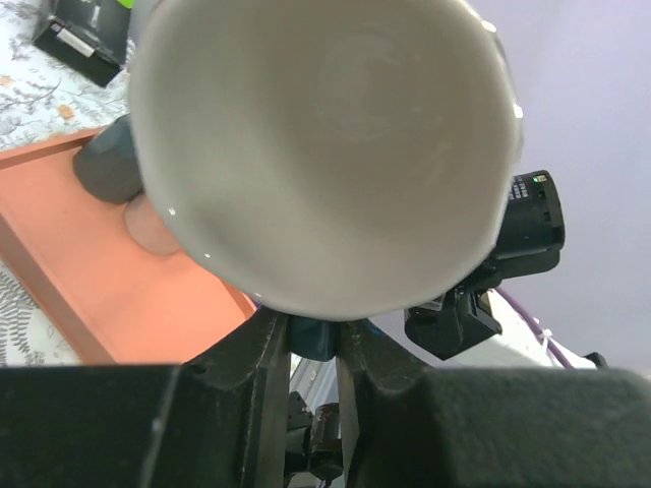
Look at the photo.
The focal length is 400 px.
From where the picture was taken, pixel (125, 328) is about 454 millimetres away.
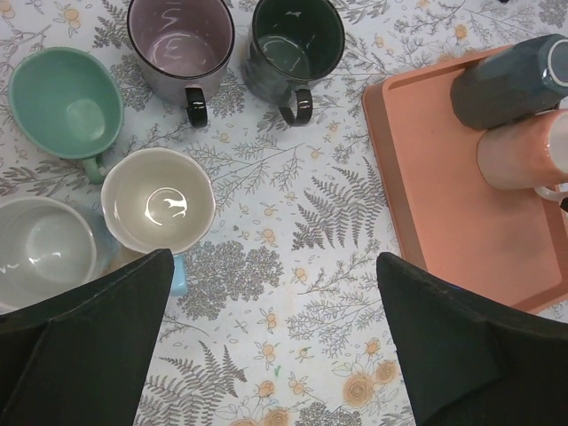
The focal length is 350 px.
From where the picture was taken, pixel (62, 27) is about 346 millimetres away.
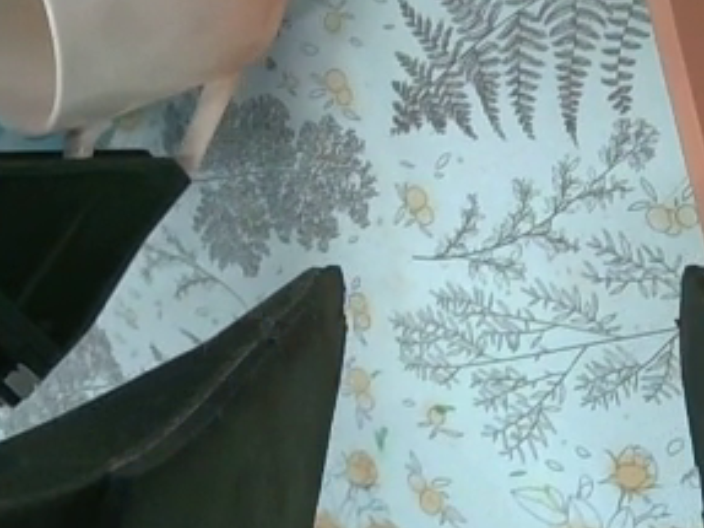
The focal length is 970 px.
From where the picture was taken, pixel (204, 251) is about 484 millimetres away.
